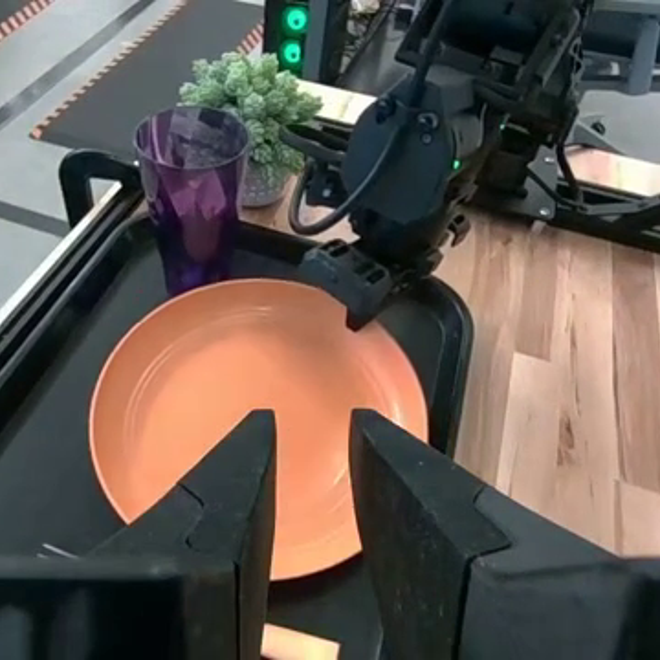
- Which half of the picture would contain the cup, left or right, after a flip that keeps the top and bottom edges where they are?
(A) left
(B) right
- (B)
- To move the cup closer to the middle of the picture, which way would it have to go, right or left?
(A) right
(B) left
- (A)
